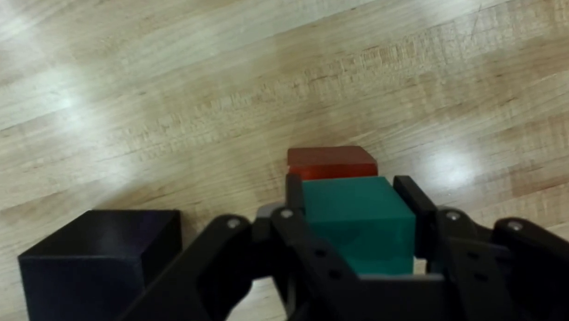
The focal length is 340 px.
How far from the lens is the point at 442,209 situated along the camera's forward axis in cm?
13.0

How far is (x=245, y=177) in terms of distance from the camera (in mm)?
241

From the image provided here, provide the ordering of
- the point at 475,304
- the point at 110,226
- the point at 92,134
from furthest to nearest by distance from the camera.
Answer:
the point at 92,134 > the point at 110,226 > the point at 475,304

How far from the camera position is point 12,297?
0.269m

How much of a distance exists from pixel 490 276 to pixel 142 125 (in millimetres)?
218

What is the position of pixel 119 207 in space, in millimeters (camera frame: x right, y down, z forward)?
(-119, 34, 248)

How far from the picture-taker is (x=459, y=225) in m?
0.118

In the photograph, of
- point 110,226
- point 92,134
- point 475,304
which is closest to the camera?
point 475,304

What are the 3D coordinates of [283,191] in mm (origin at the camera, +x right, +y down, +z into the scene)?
(-1, 22, 242)

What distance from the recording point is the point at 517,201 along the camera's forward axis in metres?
0.238

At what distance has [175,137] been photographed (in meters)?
0.236

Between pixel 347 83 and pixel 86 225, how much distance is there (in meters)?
0.192

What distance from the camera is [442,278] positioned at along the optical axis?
3.71 inches

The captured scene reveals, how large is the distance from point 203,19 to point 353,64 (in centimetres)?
10.1

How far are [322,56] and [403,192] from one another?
0.110 meters

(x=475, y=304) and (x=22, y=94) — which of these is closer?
(x=475, y=304)

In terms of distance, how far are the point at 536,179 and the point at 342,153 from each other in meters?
0.141

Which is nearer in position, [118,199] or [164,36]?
[164,36]

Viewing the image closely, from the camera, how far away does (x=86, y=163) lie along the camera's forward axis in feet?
0.794

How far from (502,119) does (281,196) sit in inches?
6.23

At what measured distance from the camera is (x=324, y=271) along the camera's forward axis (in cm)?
8.7

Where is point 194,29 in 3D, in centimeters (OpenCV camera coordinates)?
(-5.8, -8.4, 22.0)

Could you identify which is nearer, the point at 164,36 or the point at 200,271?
the point at 200,271
